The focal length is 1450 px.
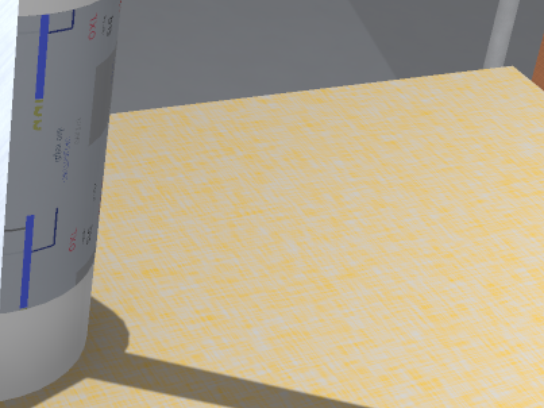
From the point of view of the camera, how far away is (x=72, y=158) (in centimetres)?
49.7

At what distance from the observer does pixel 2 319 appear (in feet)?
1.69

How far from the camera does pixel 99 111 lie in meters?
0.50

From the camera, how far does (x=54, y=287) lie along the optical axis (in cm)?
52.2

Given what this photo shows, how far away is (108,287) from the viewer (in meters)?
0.60

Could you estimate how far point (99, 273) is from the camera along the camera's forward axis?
610 mm

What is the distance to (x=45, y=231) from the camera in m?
0.51

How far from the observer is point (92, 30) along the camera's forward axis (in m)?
0.47

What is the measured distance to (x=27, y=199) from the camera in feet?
1.62
